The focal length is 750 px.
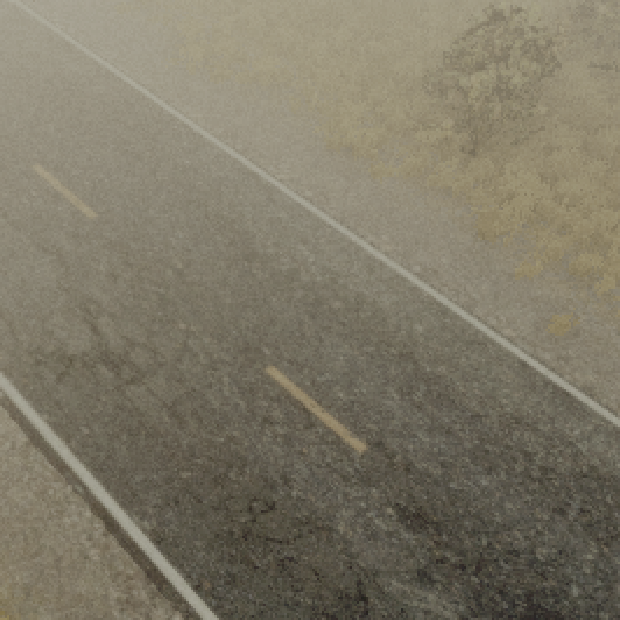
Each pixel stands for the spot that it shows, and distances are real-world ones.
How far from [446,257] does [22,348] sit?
8.32 meters

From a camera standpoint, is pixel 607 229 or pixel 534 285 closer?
pixel 534 285

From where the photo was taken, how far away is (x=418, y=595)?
10.2 m

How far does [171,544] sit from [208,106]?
11685mm

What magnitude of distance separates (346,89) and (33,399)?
1099 cm

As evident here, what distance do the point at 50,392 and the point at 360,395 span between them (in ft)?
17.1

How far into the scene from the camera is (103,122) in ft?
58.0

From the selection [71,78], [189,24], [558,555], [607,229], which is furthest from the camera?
[189,24]

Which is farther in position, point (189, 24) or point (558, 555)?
point (189, 24)

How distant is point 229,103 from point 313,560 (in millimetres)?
12094

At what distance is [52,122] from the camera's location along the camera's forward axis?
17.5m

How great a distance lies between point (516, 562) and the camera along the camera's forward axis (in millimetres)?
10767

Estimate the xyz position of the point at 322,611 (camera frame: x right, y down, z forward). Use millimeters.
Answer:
(203, 4174, 9887)

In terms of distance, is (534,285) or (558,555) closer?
(558,555)

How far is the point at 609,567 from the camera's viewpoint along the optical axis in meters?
10.9

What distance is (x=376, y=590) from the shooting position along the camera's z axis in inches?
401

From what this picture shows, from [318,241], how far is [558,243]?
4.55 m

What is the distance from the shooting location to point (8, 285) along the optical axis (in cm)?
1376

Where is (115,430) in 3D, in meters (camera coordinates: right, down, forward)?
(-3.16, 1.94, 11.70)

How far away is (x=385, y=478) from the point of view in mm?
11541

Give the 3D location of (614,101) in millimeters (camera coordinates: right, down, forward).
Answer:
(6756, -4446, 20336)

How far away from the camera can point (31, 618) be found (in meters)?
9.43

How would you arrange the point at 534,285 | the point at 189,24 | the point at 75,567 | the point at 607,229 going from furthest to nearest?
the point at 189,24 > the point at 607,229 > the point at 534,285 > the point at 75,567
